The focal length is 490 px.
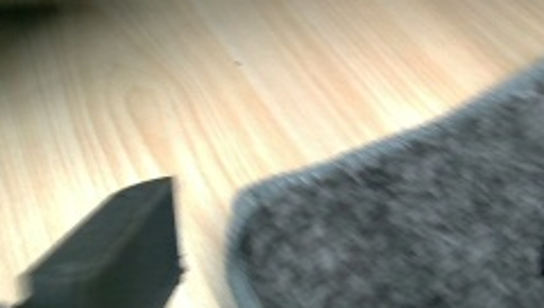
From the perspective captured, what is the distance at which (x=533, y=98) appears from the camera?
0.150m

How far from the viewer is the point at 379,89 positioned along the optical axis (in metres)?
0.159

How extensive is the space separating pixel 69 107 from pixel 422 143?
0.116 m

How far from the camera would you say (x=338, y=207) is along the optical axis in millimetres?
139

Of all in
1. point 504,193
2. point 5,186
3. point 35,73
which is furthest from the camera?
point 35,73

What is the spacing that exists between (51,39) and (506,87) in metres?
0.161

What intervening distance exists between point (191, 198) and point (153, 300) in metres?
0.068

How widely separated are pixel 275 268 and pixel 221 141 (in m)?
0.045

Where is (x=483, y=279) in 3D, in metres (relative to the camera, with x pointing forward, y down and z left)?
(0.123, 0.033, -0.055)

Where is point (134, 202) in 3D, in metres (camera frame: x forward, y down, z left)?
(0.082, 0.008, 0.022)

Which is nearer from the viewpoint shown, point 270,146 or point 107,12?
point 270,146

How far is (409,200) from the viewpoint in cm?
13.7

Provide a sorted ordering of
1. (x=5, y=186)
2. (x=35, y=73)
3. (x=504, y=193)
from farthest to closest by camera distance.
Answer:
(x=35, y=73) → (x=5, y=186) → (x=504, y=193)

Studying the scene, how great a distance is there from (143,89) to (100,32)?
1.34 inches

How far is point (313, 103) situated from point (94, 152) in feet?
0.232

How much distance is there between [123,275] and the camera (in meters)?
0.070

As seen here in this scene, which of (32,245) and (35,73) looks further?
(35,73)

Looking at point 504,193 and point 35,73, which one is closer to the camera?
point 504,193

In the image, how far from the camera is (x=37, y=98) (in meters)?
0.174

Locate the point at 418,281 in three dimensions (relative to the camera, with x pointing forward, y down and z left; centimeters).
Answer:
(12.4, 3.3, -3.8)

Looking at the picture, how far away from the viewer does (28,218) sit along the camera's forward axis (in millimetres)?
150

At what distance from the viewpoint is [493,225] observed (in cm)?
13.0

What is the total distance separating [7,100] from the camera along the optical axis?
0.176 meters
